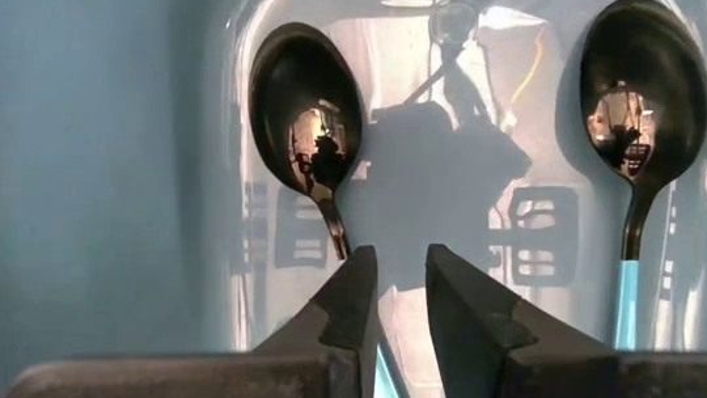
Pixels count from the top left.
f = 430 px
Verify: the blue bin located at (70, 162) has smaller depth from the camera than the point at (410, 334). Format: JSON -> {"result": true}
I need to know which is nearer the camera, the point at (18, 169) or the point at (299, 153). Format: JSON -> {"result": "point at (18, 169)"}
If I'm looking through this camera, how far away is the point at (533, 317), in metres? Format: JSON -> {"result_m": 0.068}
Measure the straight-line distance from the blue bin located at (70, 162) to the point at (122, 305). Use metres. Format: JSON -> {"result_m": 0.037}
